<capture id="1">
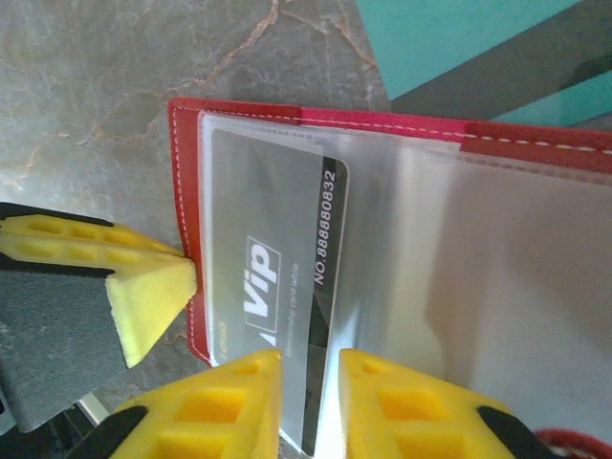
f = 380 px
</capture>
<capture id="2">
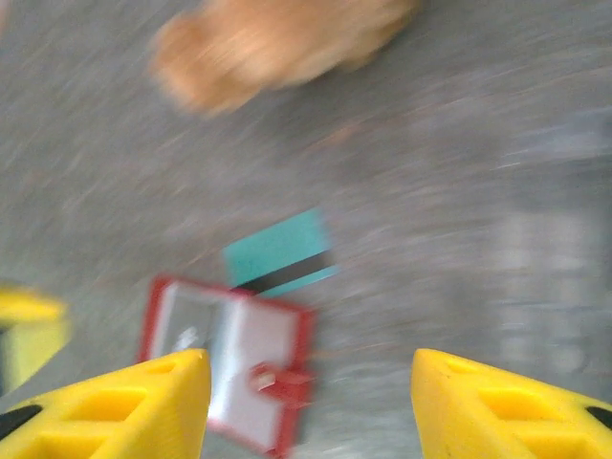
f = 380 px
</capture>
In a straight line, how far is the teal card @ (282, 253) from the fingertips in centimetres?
20.2
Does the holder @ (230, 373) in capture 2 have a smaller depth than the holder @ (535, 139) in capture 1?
No.
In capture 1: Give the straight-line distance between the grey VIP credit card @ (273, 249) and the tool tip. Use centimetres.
3.2
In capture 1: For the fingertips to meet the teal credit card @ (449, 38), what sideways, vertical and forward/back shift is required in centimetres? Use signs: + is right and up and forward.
[2.8, 7.4, 1.4]
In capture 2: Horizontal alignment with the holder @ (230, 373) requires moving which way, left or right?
left
